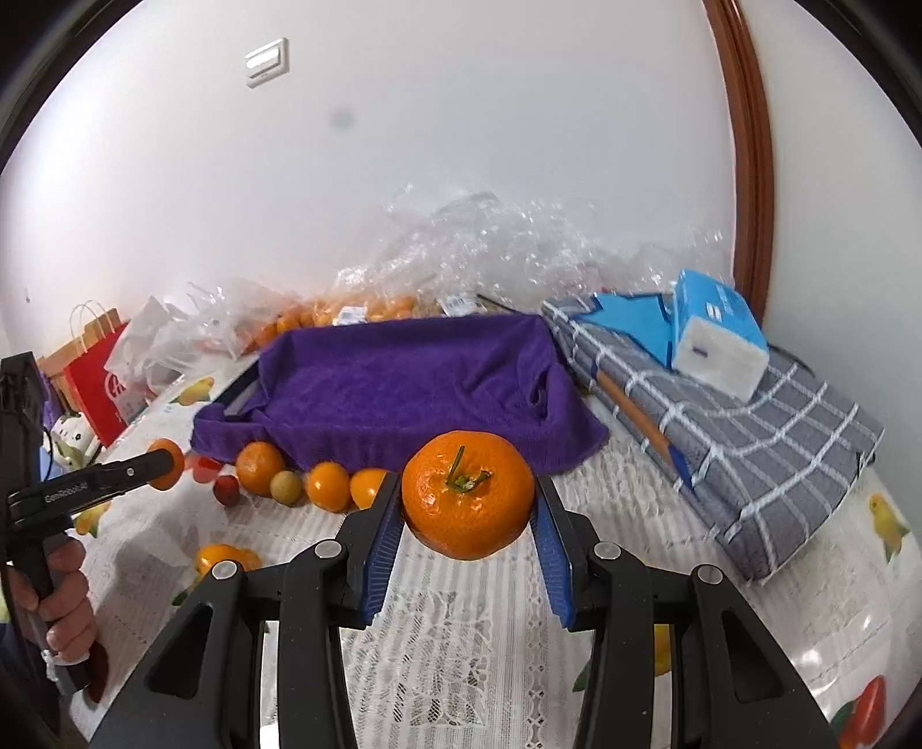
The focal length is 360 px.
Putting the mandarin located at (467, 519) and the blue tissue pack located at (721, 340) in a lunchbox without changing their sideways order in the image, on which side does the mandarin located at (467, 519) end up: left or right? left
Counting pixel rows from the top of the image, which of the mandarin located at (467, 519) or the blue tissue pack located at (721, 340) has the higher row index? the mandarin
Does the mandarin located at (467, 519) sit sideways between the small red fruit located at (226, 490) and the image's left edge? no
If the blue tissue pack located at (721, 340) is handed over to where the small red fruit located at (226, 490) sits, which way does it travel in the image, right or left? left
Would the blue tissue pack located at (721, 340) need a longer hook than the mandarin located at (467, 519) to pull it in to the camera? yes
